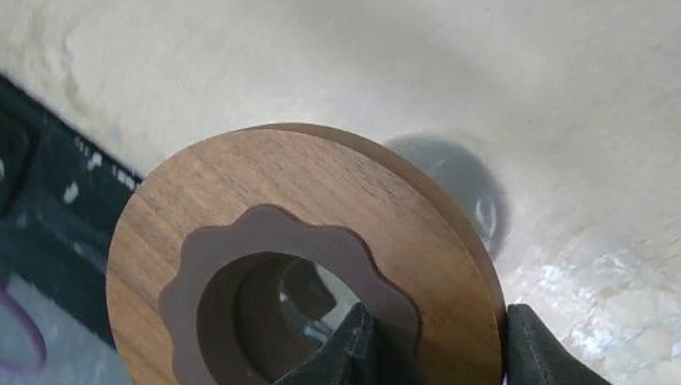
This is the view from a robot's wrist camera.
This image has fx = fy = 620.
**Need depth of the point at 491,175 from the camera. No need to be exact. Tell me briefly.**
The camera is 32 cm from the point at 491,175.

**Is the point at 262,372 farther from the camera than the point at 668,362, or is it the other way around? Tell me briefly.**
The point at 668,362 is the more distant one.

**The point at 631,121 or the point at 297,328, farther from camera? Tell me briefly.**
The point at 631,121 is the farther one.

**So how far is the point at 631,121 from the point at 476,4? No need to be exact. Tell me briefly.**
They're about 10 cm apart.

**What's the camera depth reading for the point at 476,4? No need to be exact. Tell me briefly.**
Estimated at 31 cm.

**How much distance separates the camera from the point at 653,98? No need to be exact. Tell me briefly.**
28 cm.

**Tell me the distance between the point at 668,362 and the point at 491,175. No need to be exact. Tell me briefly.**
The distance is about 14 cm.

